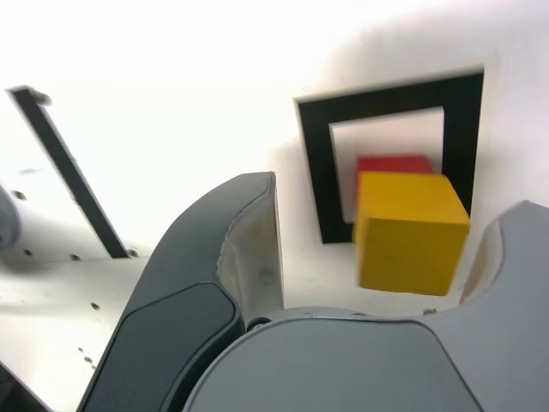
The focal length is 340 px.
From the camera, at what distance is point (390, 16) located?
0.536 ft

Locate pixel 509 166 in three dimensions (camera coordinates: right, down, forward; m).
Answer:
(0.138, -0.023, 0.192)

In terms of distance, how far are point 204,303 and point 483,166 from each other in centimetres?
19.1

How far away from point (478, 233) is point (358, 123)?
0.110 metres

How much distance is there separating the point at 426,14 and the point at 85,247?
12.07 inches

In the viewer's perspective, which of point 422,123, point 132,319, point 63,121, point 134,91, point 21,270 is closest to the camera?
point 132,319

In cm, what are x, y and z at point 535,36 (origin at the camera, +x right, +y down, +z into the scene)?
(12.5, -8.0, 15.7)

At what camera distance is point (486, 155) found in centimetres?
19.1

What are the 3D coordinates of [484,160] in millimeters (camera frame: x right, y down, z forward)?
(123, -27, 192)

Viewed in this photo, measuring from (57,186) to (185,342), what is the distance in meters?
0.256

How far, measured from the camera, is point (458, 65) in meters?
0.169

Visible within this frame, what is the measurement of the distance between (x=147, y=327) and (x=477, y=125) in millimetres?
193

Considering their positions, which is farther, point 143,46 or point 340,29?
point 143,46

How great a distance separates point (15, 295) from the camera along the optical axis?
0.362m

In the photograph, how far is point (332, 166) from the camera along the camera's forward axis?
212mm

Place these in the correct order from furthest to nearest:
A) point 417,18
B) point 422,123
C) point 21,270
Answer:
point 21,270 → point 422,123 → point 417,18

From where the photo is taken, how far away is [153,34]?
0.617 feet

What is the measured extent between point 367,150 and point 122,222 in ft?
0.652

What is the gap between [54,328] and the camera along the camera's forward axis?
0.385 meters

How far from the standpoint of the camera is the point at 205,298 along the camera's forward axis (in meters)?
0.071

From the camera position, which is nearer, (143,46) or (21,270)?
(143,46)

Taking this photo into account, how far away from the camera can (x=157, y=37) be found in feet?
0.619

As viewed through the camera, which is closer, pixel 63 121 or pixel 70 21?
pixel 70 21
